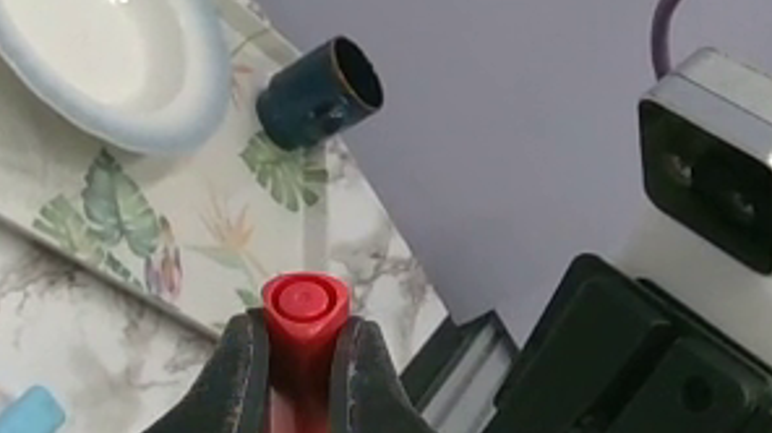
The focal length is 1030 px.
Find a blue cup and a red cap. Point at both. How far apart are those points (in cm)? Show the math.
Blue cup: at (327, 92), depth ≈ 74.0 cm
Red cap: at (309, 303), depth ≈ 13.8 cm
Offset in the image plane ≈ 9.9 cm
Depth offset = 74.0 − 13.8 = 60.2 cm
Distance = √(offset in the image plane² + depth offset²) = √(9.9² + 60.2²) = 61.0 cm
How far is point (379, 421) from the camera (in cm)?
10.0
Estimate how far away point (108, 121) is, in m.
0.575
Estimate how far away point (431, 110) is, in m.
0.895
